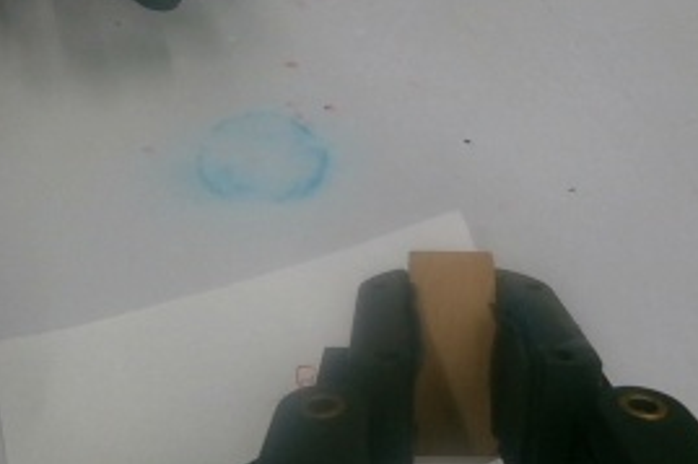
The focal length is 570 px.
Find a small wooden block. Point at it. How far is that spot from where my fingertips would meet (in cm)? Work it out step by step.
Where the fingertips would meet: at (448, 335), depth ≈ 11.2 cm
Small wooden block: at (452, 276), depth ≈ 10.2 cm
Ahead = object depth - fingertip depth = 10.2 - 11.2 = -1.0 cm
Right of the fingertips ≈ 0.0 cm
Down from the fingertips ≈ -1.1 cm
Total distance = sqrt(ahead^2 + right^2 + down^2) = sqrt((-1.0)^2 + 0.0^2 + (-1.1)^2) = 1.5 cm
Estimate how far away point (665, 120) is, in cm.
24.2
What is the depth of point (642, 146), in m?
0.233
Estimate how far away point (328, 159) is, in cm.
21.5
